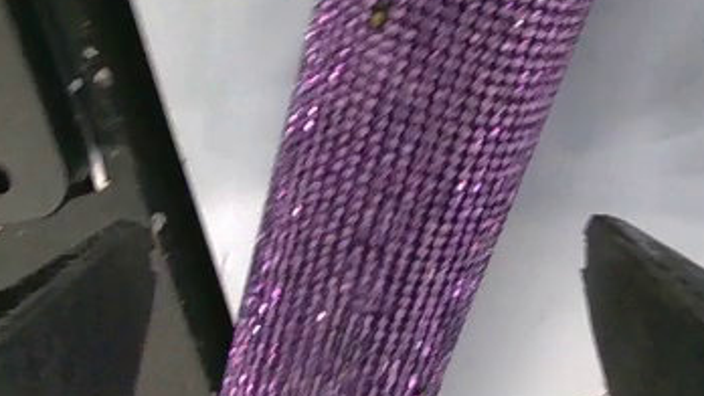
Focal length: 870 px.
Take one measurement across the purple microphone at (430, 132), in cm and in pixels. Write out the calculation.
Actual size ≈ 3.6 cm
Opposite edges: (298, 82), (525, 169)
Size in the image = √((525 − 298)² + (169 − 82)²) = 243 px
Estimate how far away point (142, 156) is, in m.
0.17
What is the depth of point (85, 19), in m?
0.16
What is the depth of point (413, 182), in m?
0.13
